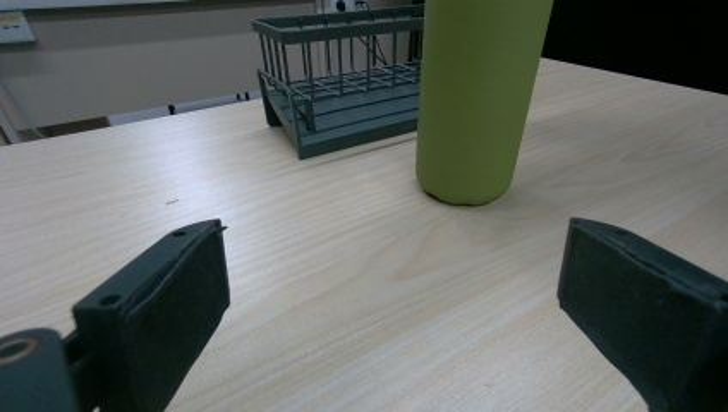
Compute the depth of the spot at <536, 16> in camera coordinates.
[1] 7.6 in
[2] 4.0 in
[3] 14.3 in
1

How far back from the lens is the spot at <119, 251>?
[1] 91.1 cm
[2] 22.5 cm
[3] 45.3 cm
2

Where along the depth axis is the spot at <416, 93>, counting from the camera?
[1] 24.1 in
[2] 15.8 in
2

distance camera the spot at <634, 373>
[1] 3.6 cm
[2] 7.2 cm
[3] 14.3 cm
2

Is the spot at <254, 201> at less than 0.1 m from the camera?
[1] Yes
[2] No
2

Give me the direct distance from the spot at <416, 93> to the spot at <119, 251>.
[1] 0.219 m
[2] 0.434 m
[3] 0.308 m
3

